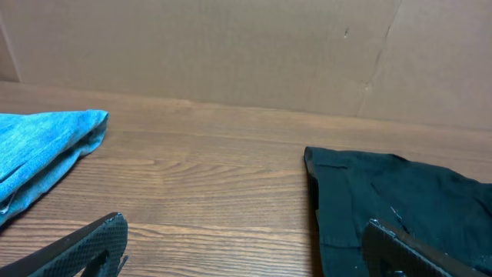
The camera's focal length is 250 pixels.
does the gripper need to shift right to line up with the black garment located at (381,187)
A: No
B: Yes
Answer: B
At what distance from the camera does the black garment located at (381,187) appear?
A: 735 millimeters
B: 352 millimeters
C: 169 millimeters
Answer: B
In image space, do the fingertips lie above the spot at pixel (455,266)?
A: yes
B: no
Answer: A
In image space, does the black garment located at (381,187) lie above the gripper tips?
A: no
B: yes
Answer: B
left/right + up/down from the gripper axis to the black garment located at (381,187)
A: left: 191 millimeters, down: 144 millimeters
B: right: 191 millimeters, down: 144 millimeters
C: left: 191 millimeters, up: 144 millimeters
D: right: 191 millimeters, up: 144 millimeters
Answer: B
